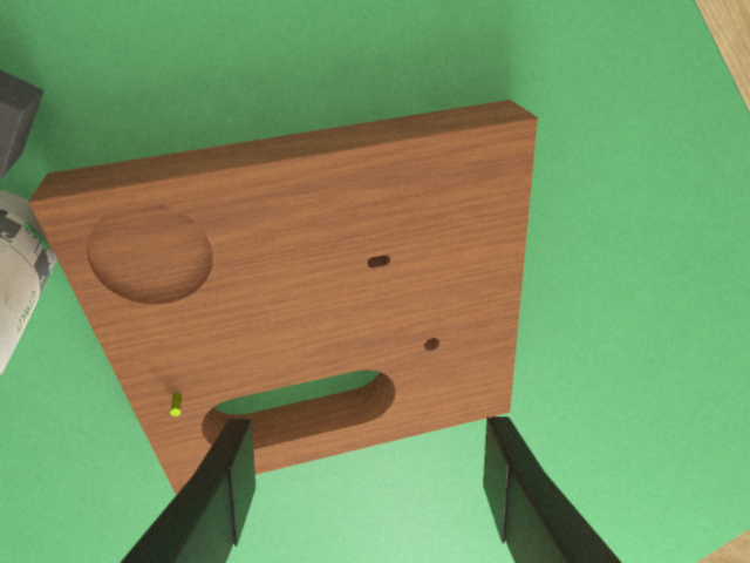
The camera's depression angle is 54°.
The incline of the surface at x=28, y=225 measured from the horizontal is 89°.
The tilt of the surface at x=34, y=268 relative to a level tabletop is 90°.
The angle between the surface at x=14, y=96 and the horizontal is 90°.
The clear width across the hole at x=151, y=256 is 2 inches.
